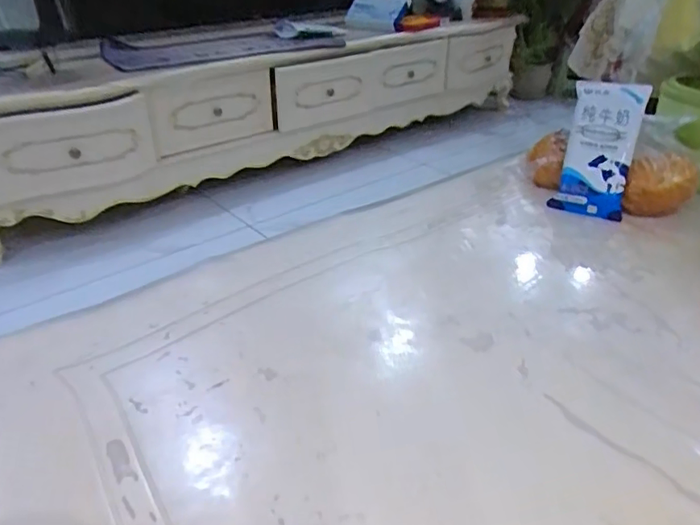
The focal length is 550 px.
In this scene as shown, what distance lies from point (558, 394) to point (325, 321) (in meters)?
0.209

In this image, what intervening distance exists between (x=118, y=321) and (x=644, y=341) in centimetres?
48.2

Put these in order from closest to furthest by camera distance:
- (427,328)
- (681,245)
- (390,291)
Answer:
(427,328), (390,291), (681,245)

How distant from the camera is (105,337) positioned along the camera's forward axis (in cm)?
49.2

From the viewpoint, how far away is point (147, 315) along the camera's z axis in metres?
0.517

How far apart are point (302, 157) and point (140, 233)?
69.7 centimetres

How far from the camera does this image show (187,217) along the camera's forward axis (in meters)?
1.813

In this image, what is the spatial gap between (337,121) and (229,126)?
0.449m

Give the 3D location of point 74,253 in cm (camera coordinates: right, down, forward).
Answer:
(-81.4, -2.7, 162.4)

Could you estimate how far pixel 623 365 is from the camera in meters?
0.463

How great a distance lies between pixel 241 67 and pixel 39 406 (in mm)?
1537

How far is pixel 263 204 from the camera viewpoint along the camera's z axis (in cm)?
200.8

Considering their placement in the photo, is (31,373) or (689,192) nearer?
(31,373)

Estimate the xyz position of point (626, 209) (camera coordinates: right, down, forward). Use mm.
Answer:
(351, -67, 697)

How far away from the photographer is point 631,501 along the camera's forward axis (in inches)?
13.86

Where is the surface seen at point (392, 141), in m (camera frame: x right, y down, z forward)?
(0.181, -0.513, 2.324)

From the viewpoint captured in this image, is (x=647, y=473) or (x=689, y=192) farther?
(x=689, y=192)

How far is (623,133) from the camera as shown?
0.695 meters

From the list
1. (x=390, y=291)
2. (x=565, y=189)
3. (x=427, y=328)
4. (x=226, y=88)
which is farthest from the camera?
(x=226, y=88)

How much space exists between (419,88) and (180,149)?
1250 mm

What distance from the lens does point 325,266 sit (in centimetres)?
59.8

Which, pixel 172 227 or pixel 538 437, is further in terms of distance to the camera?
pixel 172 227

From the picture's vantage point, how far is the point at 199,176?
5.960ft
